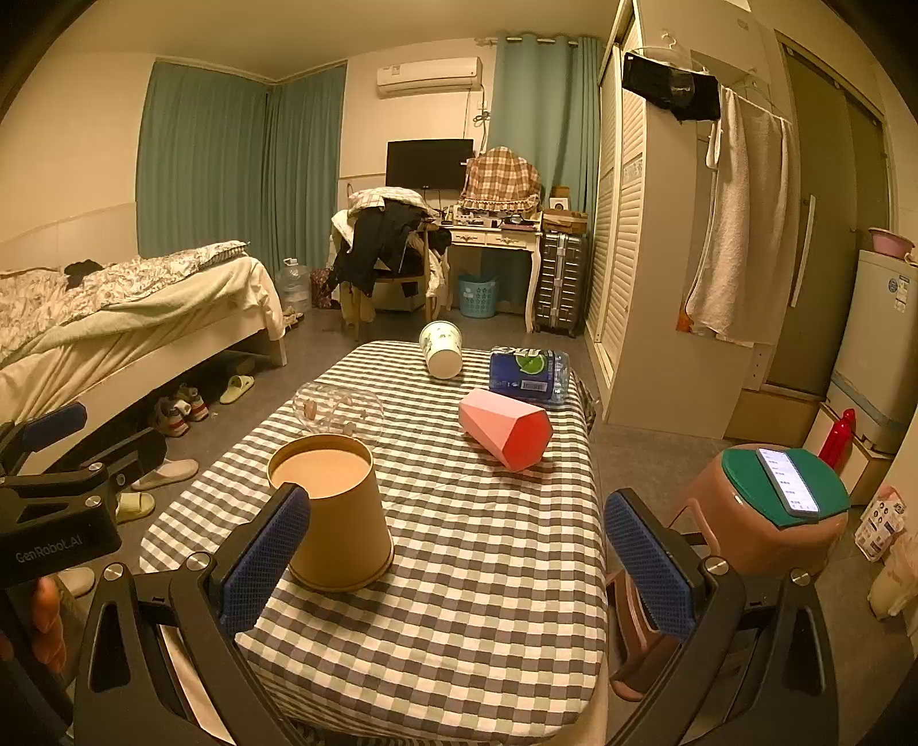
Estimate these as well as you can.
1. Can I get the width of the white printed paper cup near [441, 348]? I need it in mm.
62 mm.
2. I need to know which of the pink faceted cup near [505, 427] and the checked tablecloth near [493, 551] is farther from the camera.
The pink faceted cup.
3. Which sits closer to the camera, the brown stool near [746, 532] or the brown paper cup near [338, 516], in this frame?
The brown paper cup.
4. Report the depth value at the blue packet near [528, 370]. I need it in mm.
467 mm.
